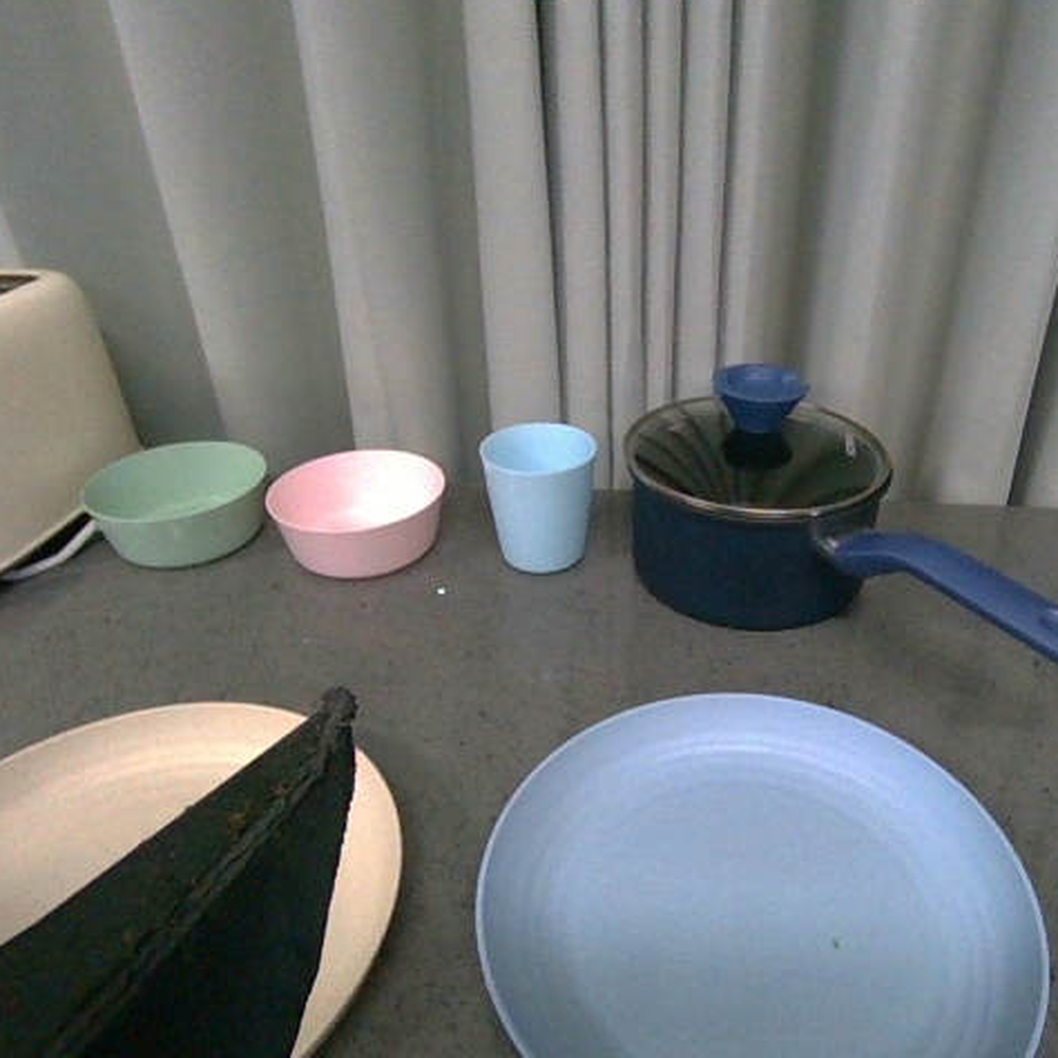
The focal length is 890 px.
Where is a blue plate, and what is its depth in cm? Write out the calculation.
Position in the image: (760, 905)
Endpoints: (478, 876), (1027, 876)
Span in pixels = 1027 − 478 = 549 px
Actual span ≈ 22.5 cm
Depth = focal length × actual span / span in pixels = 890 × 22.5 / 549 = 36.5 cm
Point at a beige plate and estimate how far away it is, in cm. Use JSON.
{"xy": [59, 811], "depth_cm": 40.4}
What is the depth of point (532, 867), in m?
0.379
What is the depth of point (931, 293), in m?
0.655
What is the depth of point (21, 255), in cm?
63.8
